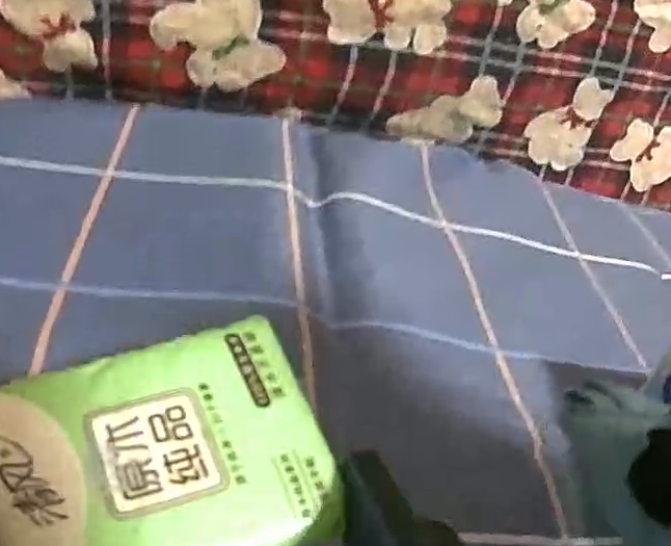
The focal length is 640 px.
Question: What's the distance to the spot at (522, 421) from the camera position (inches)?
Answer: 9.1 inches

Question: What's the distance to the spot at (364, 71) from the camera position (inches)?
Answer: 14.6 inches

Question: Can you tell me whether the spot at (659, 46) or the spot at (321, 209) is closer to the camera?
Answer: The spot at (321, 209)

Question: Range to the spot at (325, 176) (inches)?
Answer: 13.4 inches

